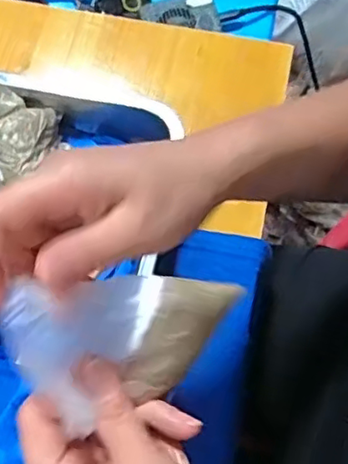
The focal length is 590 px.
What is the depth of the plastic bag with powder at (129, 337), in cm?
25.7
